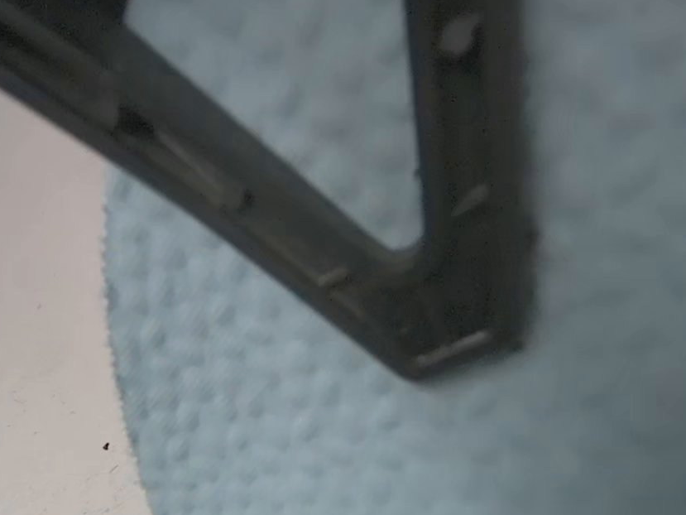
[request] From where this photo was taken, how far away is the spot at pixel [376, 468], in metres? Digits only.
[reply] 0.066
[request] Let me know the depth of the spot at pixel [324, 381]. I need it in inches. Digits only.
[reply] 2.6
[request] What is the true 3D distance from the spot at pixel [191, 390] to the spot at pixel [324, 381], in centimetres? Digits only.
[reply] 1.8
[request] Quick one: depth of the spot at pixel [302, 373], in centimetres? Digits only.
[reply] 6.7
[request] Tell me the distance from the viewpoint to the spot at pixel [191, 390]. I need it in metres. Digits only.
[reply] 0.070
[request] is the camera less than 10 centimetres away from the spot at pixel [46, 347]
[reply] no
